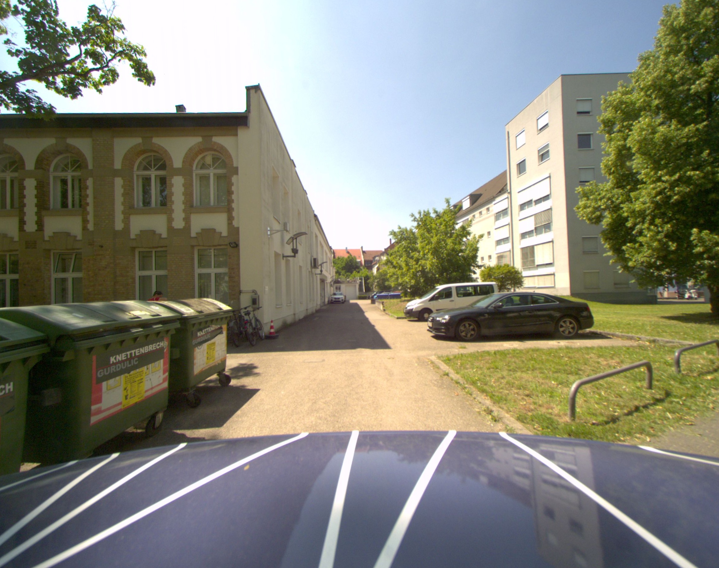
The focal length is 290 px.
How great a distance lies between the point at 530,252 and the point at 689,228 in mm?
20572

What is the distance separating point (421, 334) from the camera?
10.6 meters

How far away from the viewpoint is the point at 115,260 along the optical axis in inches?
386

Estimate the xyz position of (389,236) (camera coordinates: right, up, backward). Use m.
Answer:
(2.57, 4.07, -25.02)

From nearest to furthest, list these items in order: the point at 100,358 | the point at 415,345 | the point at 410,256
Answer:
the point at 100,358 → the point at 415,345 → the point at 410,256

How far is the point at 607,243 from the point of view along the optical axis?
13792 mm

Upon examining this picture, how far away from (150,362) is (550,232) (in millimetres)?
32215

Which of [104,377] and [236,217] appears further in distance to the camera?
[236,217]

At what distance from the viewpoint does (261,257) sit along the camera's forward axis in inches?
388

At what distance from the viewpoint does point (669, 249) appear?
10.5 meters

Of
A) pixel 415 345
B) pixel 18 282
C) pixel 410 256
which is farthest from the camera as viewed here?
pixel 410 256

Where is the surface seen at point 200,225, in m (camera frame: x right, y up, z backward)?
(-5.58, 2.05, -9.97)

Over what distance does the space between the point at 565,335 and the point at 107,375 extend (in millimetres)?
9628

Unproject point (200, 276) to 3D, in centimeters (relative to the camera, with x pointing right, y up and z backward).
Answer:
(-571, 27, -1016)

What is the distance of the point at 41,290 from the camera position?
382 inches

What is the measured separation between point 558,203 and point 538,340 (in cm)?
2364

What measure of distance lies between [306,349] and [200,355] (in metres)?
4.45

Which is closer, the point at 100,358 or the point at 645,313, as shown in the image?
the point at 100,358

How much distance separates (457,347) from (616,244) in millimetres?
10714

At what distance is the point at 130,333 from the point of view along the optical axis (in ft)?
9.23

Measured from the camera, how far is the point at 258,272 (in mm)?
9839

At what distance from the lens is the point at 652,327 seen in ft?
33.5

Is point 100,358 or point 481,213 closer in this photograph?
point 100,358
